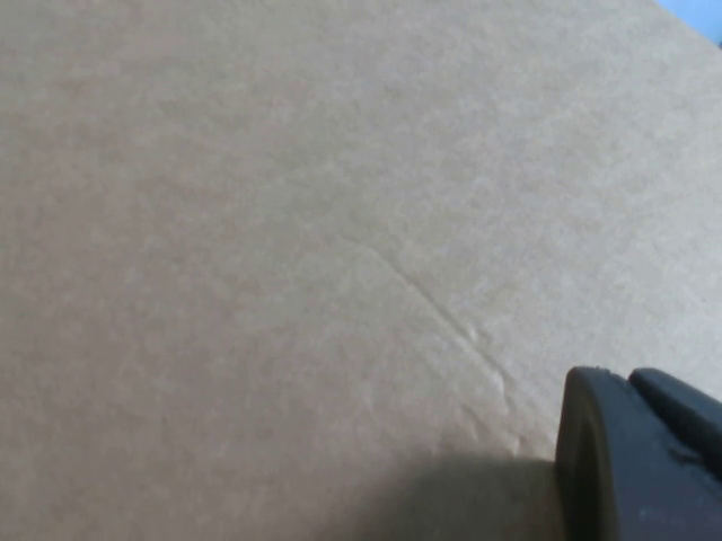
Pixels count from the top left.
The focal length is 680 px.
Question: Who's closer to the camera, the surface at (473, 102) or the surface at (208, 300)?
Answer: The surface at (208, 300).

Question: Please tell me the depth of the surface at (168, 122) as seen from the camera. A rough figure will do.
Answer: 16 cm.

Question: Please identify which of the surface at (37, 213) and the surface at (414, 28) is nearest the camera.
Answer: The surface at (37, 213).

Question: Quick one: the surface at (369, 83) nearer the lens than the surface at (197, 330)?
Answer: No.

